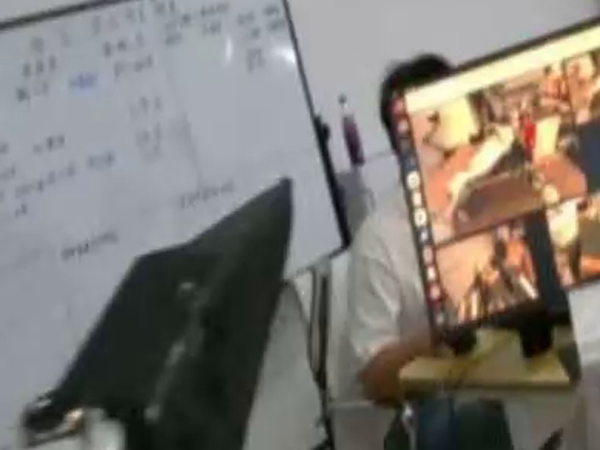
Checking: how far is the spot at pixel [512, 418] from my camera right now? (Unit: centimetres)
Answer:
Roughly 149.4 cm.
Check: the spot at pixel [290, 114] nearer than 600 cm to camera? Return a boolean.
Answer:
True
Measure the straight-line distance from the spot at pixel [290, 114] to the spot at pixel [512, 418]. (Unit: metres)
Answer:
approx 1.938 m
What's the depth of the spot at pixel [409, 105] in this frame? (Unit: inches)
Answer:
Around 54.2 in.
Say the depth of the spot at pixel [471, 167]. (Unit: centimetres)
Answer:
Roughly 137.3 cm from the viewpoint.
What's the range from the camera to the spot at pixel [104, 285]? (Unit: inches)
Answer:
About 107.2 in from the camera.
